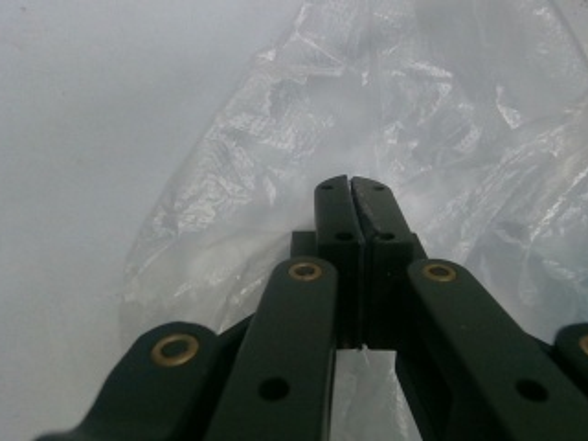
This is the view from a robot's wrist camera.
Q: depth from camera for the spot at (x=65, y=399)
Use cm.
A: 8.5 cm
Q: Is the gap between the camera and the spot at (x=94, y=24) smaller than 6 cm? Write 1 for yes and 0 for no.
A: 0
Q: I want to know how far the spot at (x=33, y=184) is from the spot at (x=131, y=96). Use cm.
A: 3.6 cm
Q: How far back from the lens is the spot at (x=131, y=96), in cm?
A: 11.9 cm
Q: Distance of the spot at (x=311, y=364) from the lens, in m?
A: 0.055 m
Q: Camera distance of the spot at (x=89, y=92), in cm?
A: 11.7 cm
